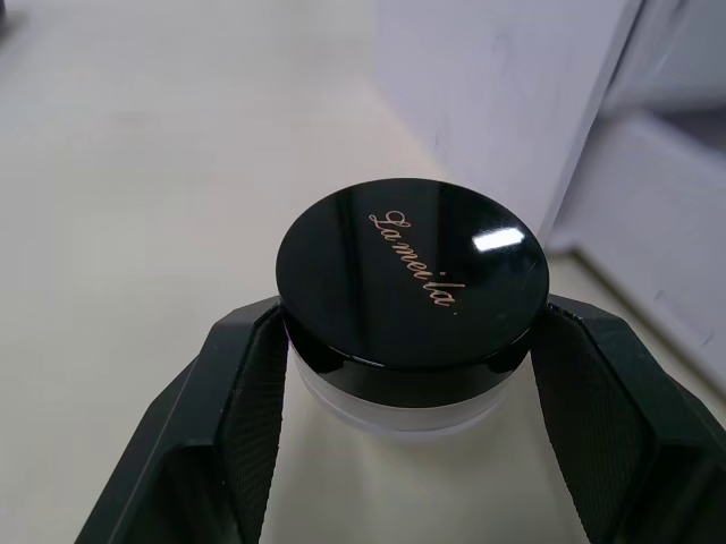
Input: How far from the camera would you say the point at (657, 60) is? Give it in centimetres.
Output: Roughly 11.5 centimetres from the viewpoint.
Input: Can you tell if the point at (504, 52) is closer to the camera than the point at (393, 499)?
Output: No
Input: Say the depth of the round black compact seen at (411, 279). Give it in centimetres.
Output: Estimated at 8.1 centimetres.
Input: What's the depth of the point at (425, 511) in this frame? Give it in centimetres.
Output: Somewhere near 9.7 centimetres.
Input: How far does the point at (172, 421) lie from the point of view of this shot? Give it in centimetres.
Output: It's 6.0 centimetres away.
Input: Need to know if the point at (609, 326) is further from the camera than the point at (651, 39).
Output: No
Input: The round black compact seen at (411, 279) from the point at (651, 39), distance? Give it in centimetres.
Output: My estimate is 9.2 centimetres.
Input: Give me the direct distance from the point at (609, 326) to the point at (504, 52). Give it in centimetres.
Output: Roughly 10.9 centimetres in a straight line.
